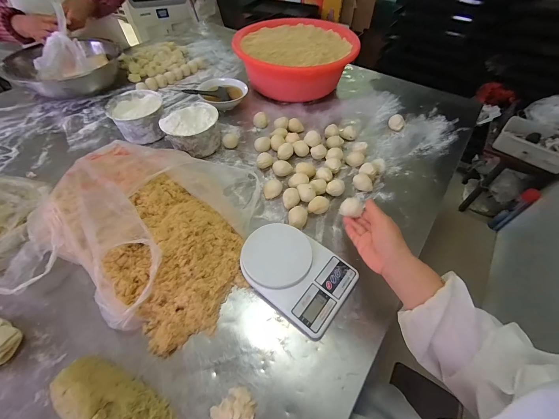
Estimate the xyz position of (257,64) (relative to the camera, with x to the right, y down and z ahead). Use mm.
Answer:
(-70, -456, 780)

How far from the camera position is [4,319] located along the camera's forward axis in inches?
16.70

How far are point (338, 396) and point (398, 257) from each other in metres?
0.23

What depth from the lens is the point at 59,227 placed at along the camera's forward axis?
45.8 cm

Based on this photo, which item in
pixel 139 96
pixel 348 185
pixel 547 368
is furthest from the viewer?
pixel 139 96

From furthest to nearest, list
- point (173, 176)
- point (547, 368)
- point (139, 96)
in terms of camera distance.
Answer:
point (139, 96)
point (173, 176)
point (547, 368)

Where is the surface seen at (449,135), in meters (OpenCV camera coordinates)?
(0.518, -0.227, 0.757)

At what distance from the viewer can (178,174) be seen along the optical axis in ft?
1.82

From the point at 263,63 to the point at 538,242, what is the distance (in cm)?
132.9

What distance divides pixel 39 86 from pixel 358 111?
3.461 feet

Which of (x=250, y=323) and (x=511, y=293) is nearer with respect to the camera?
(x=250, y=323)

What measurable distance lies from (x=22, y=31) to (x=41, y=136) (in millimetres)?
418

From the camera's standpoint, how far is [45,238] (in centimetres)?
46.3

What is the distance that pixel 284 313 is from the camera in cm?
44.0

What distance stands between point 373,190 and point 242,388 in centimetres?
49.9

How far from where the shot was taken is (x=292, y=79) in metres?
0.80

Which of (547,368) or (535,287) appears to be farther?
(535,287)

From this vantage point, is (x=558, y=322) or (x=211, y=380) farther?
(x=558, y=322)

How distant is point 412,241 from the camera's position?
0.57 m

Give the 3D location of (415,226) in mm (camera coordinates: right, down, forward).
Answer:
(316, 39, 575)

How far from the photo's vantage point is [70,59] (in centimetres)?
80.8

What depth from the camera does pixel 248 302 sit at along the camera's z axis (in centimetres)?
46.6

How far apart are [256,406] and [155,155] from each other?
1.681 ft
